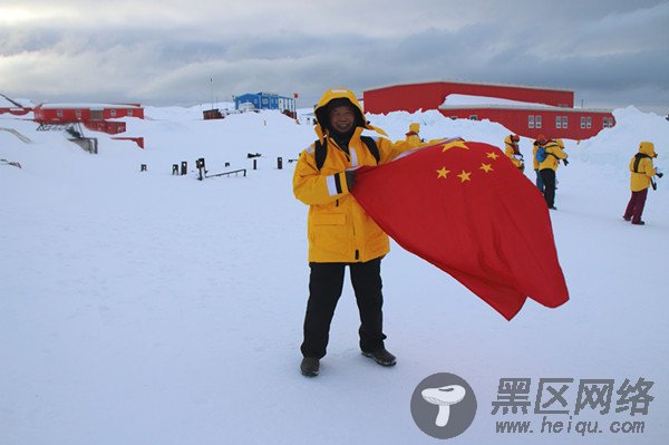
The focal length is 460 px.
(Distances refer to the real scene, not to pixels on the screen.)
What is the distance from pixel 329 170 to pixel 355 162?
20cm

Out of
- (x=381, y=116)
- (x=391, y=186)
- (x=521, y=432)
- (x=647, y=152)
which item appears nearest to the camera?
(x=521, y=432)

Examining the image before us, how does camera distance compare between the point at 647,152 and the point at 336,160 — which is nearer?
the point at 336,160

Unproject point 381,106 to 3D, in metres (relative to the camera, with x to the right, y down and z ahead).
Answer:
(4.28, -10.48, 41.59)

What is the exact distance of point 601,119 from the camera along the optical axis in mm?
39969

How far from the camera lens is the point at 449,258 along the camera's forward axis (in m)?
3.03

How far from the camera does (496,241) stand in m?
2.93

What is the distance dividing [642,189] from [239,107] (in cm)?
6057

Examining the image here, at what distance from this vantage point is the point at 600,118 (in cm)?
3991

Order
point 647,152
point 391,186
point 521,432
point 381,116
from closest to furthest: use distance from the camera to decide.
point 521,432 < point 391,186 < point 647,152 < point 381,116

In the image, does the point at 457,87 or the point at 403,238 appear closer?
the point at 403,238

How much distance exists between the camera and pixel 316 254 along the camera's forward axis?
3.21m

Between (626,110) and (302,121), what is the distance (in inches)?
1449

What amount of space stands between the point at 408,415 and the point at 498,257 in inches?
44.8

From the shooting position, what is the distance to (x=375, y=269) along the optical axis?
3.38 m

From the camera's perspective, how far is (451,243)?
3.03 m

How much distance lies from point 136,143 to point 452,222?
25917mm

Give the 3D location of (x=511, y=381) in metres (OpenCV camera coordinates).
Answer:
(1.24, 1.12, 3.23)

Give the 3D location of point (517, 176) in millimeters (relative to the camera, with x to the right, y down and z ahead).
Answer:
(1231, -307, 3088)

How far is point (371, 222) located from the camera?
3.31 meters

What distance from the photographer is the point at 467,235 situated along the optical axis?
9.83ft

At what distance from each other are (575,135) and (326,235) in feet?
137

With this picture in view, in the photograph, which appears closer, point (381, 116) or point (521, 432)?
point (521, 432)
